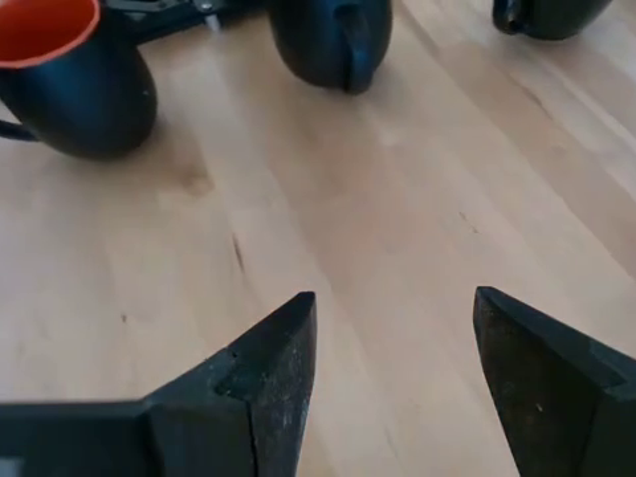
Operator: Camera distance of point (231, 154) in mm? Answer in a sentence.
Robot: Point (231, 154) appears at a camera distance of 377 mm.
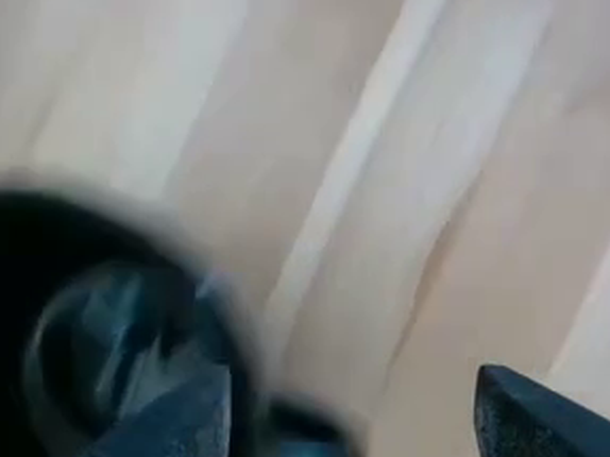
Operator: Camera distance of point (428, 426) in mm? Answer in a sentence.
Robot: Point (428, 426) appears at a camera distance of 226 mm.
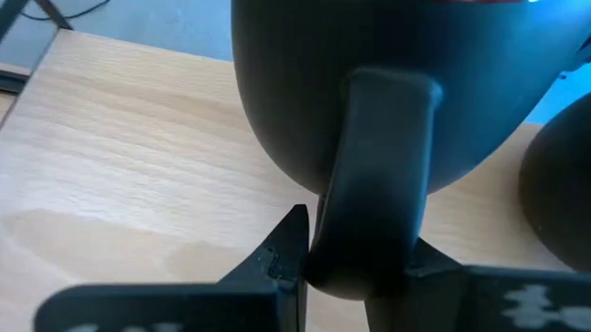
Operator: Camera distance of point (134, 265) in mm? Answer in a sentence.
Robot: Point (134, 265) appears at a camera distance of 158 mm.
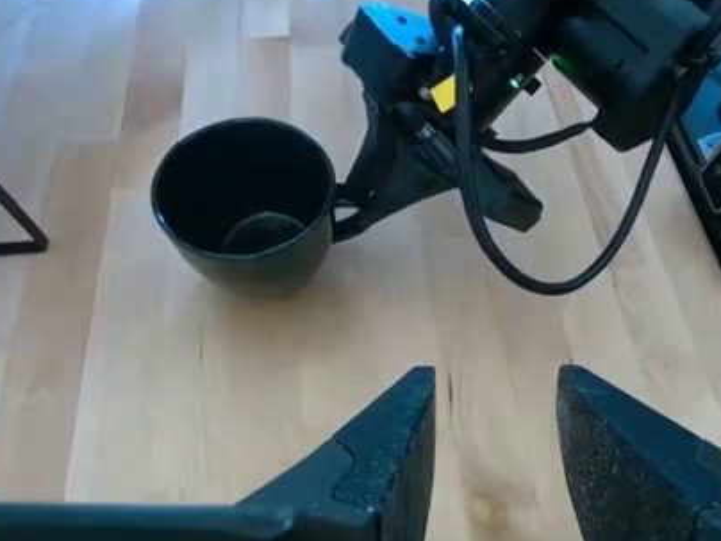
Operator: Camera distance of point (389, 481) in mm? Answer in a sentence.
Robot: Point (389, 481) appears at a camera distance of 62 mm.
